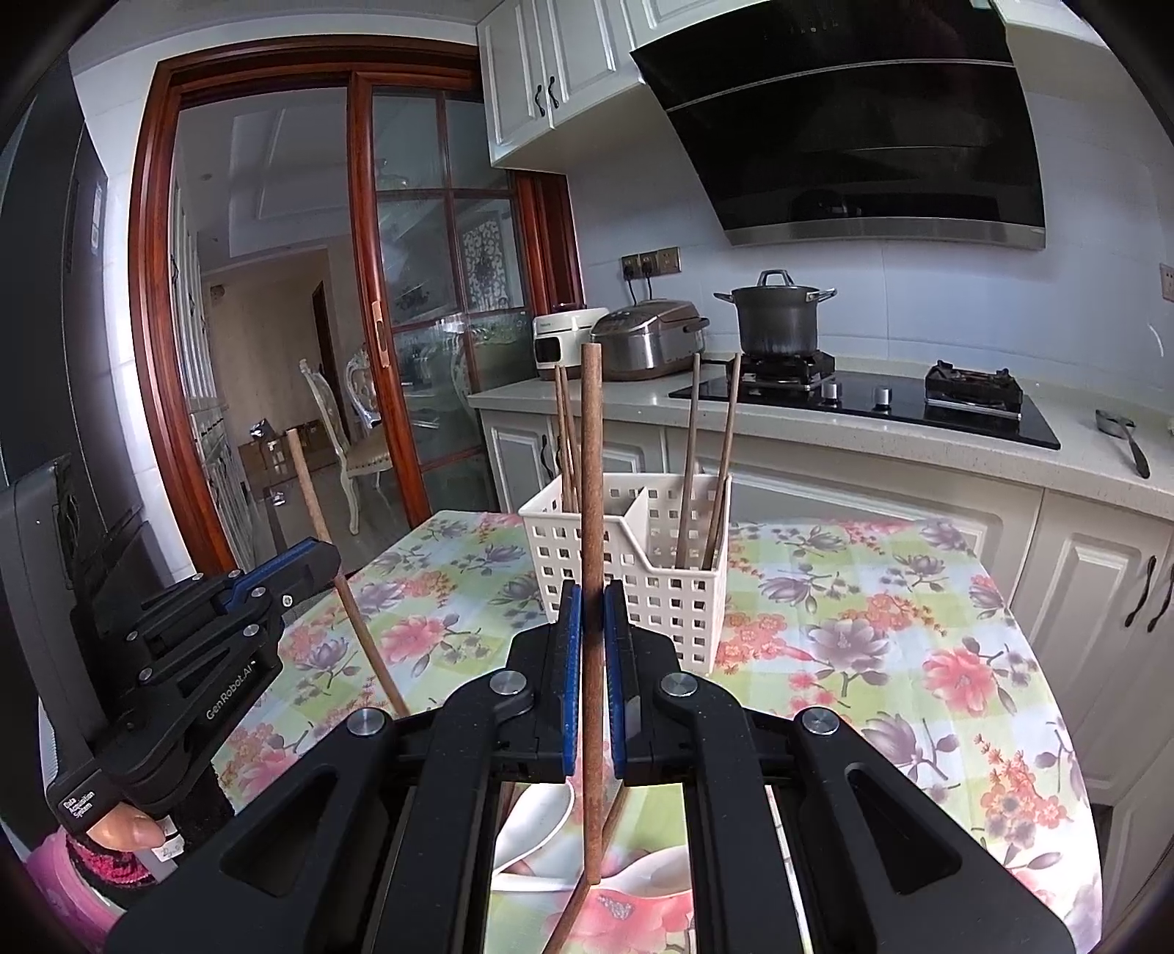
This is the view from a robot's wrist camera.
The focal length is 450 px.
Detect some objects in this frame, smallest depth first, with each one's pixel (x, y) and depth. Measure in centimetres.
- white spoon: [540, 812], 23.2 cm
- white plastic utensil basket: [641, 518], 36.5 cm
- black gas stove: [845, 383], 87.6 cm
- black cooking pot: [774, 321], 87.6 cm
- silver rice cooker: [654, 338], 117.2 cm
- white kitchen appliance: [559, 337], 137.9 cm
- white dining chair: [370, 454], 254.7 cm
- white dining chair: [358, 377], 314.4 cm
- cardboard box: [267, 463], 446.1 cm

